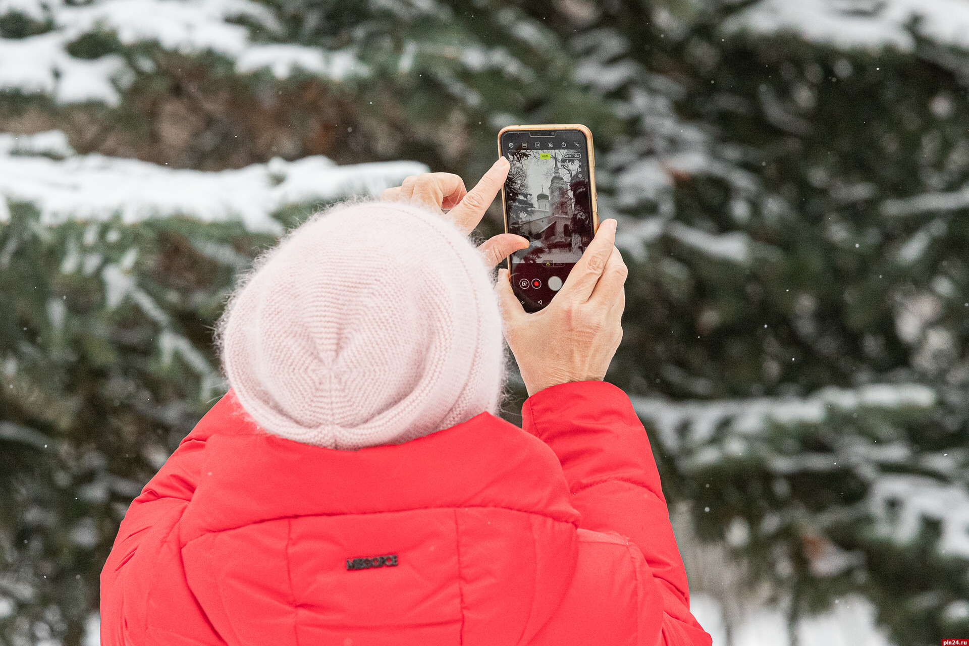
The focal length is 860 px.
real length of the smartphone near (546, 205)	5.9 inches
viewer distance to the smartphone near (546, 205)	27.7 inches
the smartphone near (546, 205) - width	3.0 inches
